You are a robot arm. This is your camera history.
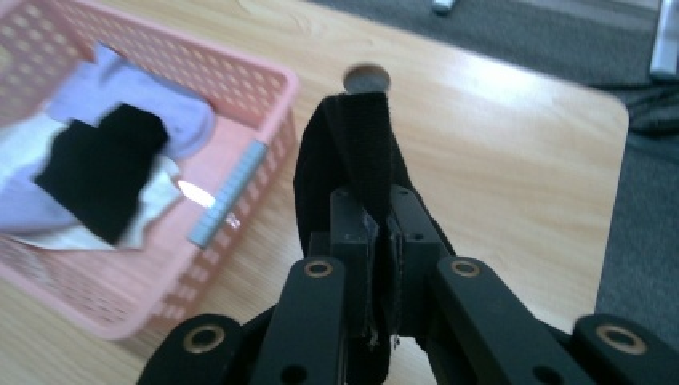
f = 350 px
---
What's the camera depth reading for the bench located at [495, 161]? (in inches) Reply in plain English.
Approximately 12.6 inches.
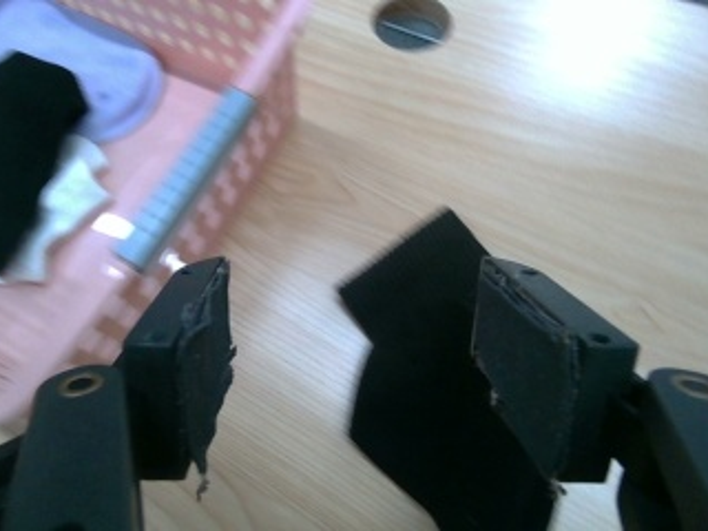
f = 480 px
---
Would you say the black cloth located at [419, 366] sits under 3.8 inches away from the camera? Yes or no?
no
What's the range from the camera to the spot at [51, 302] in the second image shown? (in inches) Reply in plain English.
It's about 9.1 inches away.
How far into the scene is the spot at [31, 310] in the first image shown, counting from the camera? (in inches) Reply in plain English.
Roughly 10.9 inches from the viewpoint.
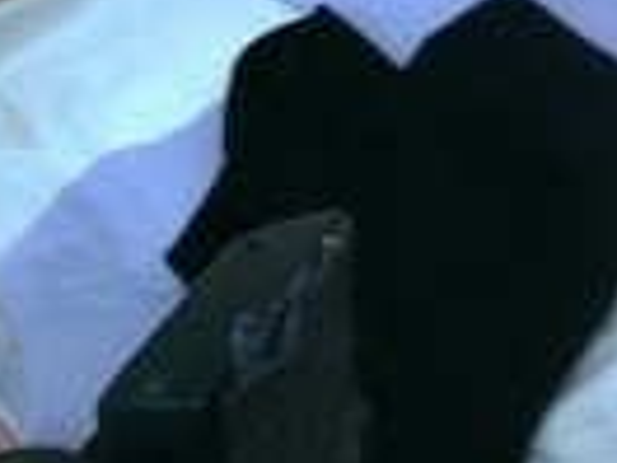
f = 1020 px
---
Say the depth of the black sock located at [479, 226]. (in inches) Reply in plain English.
The camera is 8.7 inches from the black sock located at [479, 226].
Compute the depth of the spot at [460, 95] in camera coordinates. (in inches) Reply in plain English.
The spot at [460, 95] sits about 9.2 inches away.
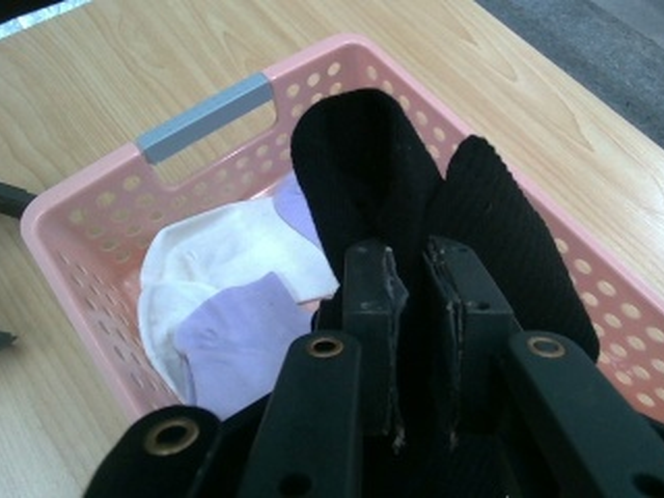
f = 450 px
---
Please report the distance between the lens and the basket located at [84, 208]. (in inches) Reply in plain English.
That's 9.4 inches.
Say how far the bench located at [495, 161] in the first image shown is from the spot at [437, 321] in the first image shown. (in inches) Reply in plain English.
Around 11.1 inches, point to point.
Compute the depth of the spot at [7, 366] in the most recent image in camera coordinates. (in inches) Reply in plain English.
11.0 inches, roughly.
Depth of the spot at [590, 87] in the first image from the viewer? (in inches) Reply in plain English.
It's 44.1 inches away.
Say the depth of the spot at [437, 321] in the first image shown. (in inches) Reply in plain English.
I'd estimate 2.9 inches.
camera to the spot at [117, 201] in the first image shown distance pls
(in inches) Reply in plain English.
About 11.6 inches.
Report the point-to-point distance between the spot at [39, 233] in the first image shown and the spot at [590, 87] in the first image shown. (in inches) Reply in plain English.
My estimate is 55.2 inches.
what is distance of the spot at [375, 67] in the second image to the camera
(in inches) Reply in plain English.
Roughly 11.6 inches from the viewpoint.
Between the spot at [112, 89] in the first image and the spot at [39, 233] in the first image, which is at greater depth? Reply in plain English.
The more distant is the spot at [112, 89] in the first image.
